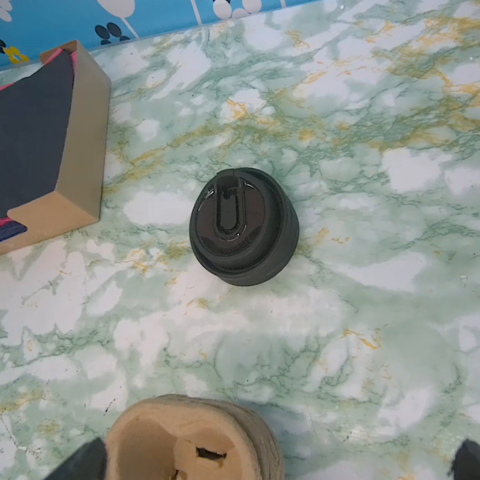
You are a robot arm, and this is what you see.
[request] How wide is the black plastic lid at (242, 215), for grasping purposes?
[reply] ~88 mm
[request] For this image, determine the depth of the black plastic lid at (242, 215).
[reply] ~279 mm
